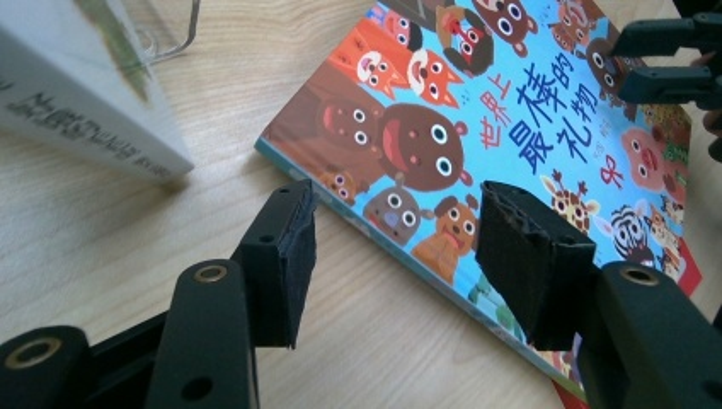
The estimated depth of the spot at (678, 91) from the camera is 22.6 centimetres.
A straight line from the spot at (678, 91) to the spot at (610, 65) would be 5.4 centimetres long.
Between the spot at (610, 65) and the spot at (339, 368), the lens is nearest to the spot at (339, 368).
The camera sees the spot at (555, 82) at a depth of 22.8 centimetres.
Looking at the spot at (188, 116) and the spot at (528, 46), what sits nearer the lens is the spot at (188, 116).
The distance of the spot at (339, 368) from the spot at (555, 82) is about 20.9 centimetres.
